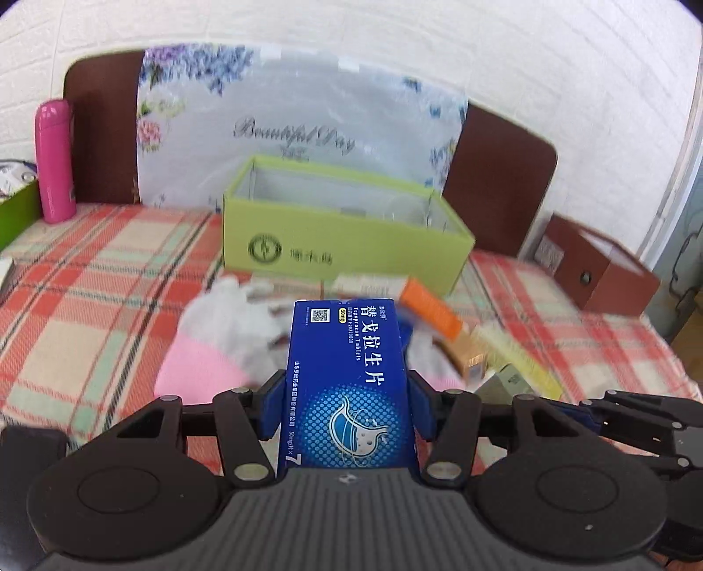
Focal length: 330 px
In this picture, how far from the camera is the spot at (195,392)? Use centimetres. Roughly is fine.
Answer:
about 21 cm
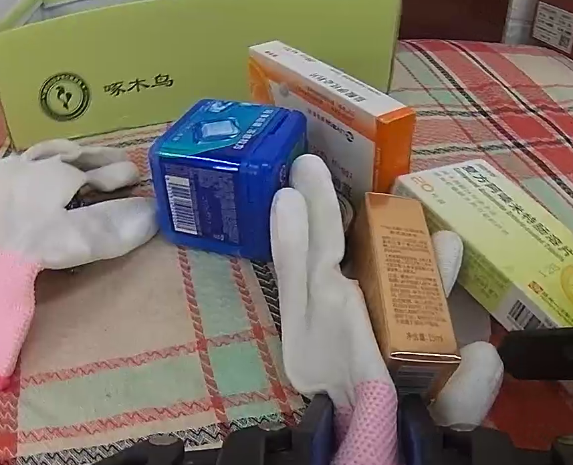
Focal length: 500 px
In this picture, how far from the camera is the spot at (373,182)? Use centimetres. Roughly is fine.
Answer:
about 22 cm
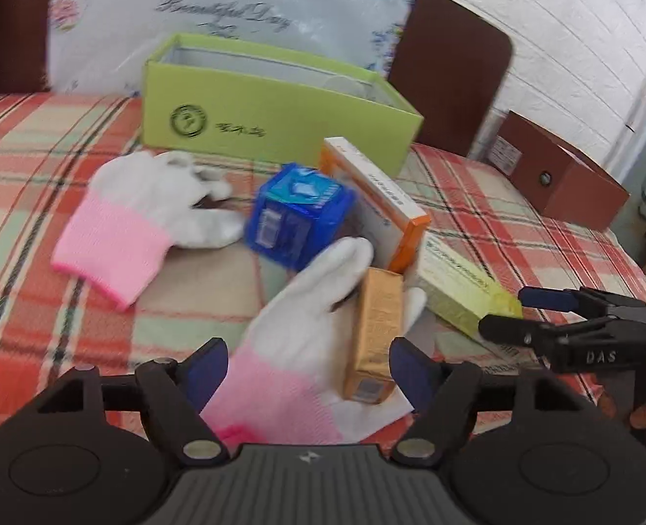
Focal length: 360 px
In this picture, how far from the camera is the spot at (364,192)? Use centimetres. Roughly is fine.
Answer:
about 27 cm
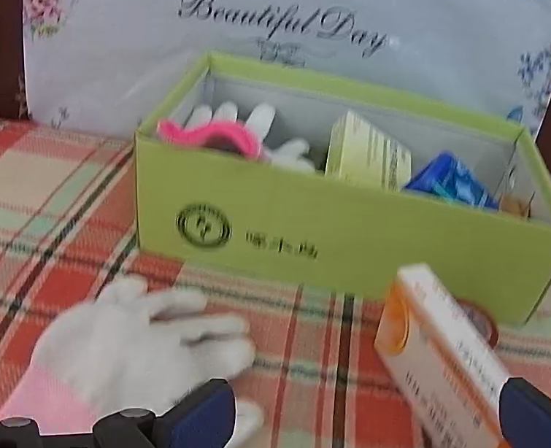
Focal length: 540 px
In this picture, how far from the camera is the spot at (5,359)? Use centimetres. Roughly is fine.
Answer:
about 28 cm
